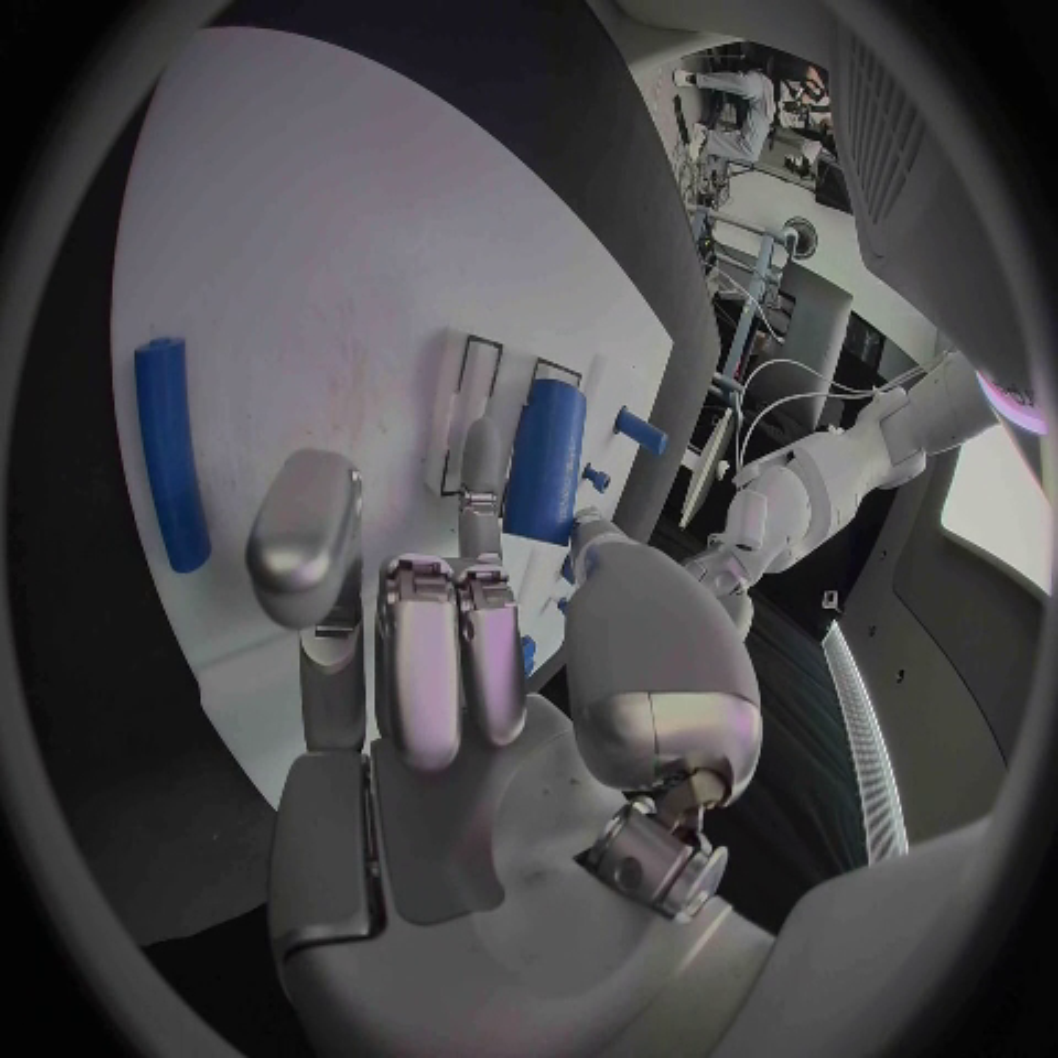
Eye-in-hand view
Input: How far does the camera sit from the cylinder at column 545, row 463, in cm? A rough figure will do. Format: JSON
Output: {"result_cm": 13}
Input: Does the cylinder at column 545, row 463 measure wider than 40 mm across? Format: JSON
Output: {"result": false}
